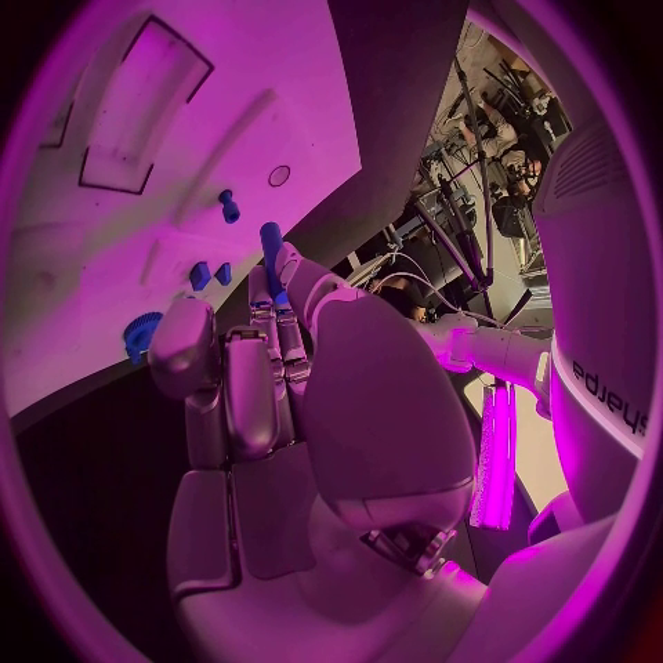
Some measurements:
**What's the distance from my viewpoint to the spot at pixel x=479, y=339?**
0.350 meters

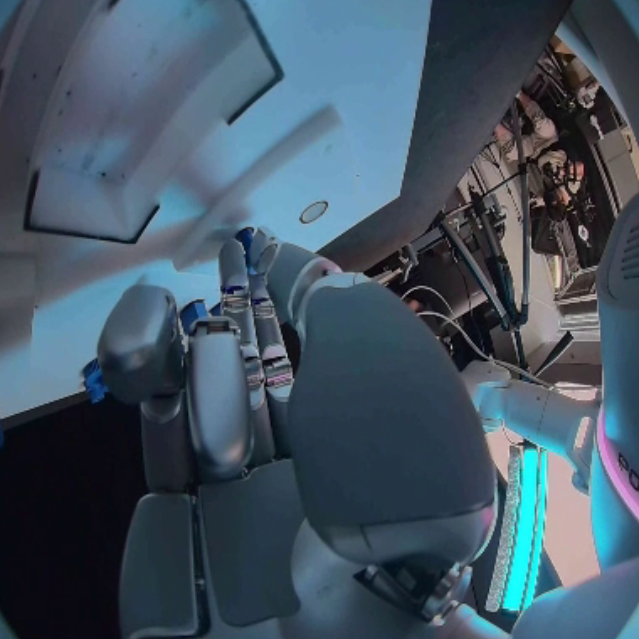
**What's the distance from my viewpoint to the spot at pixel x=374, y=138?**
0.121 meters

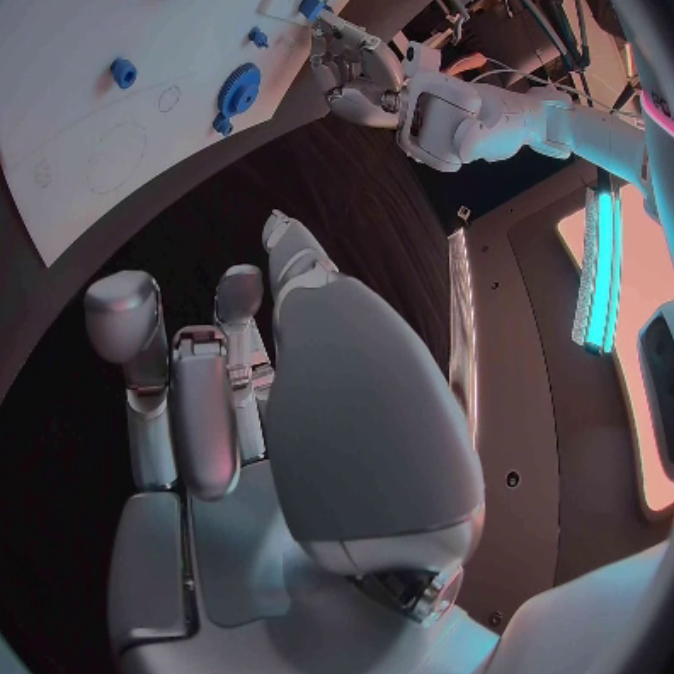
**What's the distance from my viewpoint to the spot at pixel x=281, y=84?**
0.268 meters

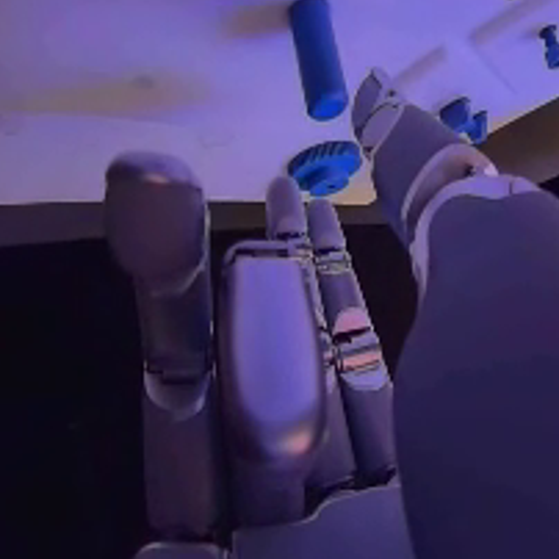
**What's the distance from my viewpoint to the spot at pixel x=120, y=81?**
0.169 meters

